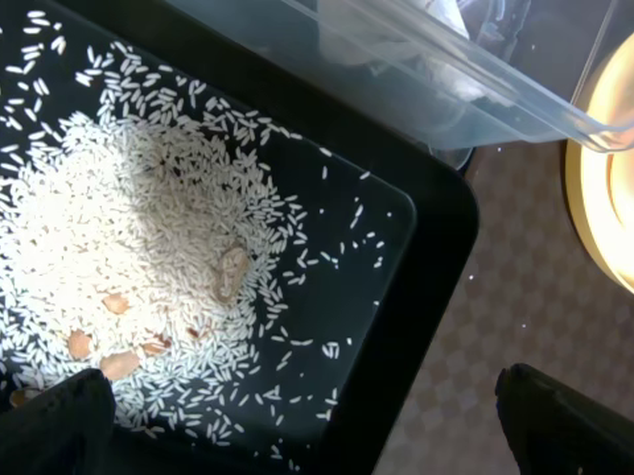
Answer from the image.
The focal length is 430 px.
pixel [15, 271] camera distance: 18 cm
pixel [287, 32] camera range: 17 cm
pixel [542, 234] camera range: 27 cm
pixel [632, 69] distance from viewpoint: 16 cm
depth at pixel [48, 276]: 19 cm
